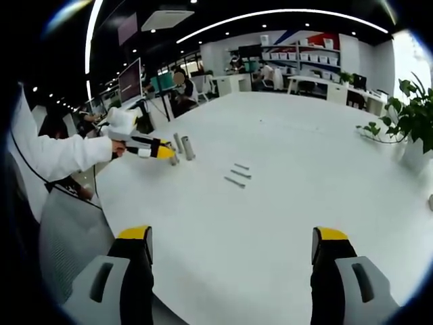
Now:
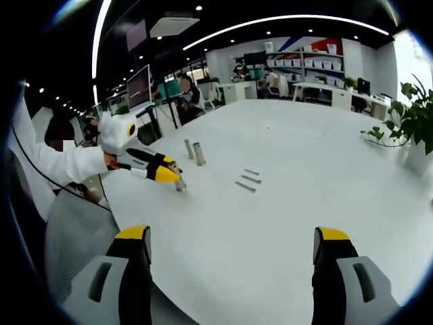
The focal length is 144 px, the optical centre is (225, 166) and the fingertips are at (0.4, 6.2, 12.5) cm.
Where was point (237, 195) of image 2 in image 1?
[228, 190]
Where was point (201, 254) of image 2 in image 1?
[192, 251]
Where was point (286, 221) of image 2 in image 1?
[278, 218]
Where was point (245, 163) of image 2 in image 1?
[237, 157]
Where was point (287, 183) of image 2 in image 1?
[280, 179]
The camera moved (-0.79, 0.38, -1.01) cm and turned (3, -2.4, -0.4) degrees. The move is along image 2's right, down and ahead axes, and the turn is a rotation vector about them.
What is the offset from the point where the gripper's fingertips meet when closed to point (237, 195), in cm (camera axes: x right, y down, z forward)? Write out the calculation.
Match in image 1: (228, 190)
Lens distortion: small
With the camera's turn undone = (228, 190) rotated by (-3, 2.4, 0.4) degrees = (234, 198)
Parallax in x = 234 - 237 = -3 px, too small to triangulate
Estimated depth ≈ 28.6 cm
Right of the camera ≈ 2.6 cm
Down from the camera ≈ 5.9 cm
From the fingertips = (right, down, depth) - fingertips = (2.6, 5.9, 28.6) - (0.4, 6.2, 12.5) = (2.2, -0.3, 16.1) cm
Between the fingers? no
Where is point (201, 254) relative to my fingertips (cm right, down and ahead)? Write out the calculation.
Match in image 1: (192, 251)
Lens distortion: too large to triangulate
Estimated depth ≈ 19.3 cm
Right of the camera ≈ -3.6 cm
Down from the camera ≈ 13.8 cm
From the fingertips = (right, down, depth) - fingertips = (-3.6, 13.8, 19.3) - (0.4, 6.2, 12.5) = (-4.0, 7.6, 6.8) cm
Between the fingers? no
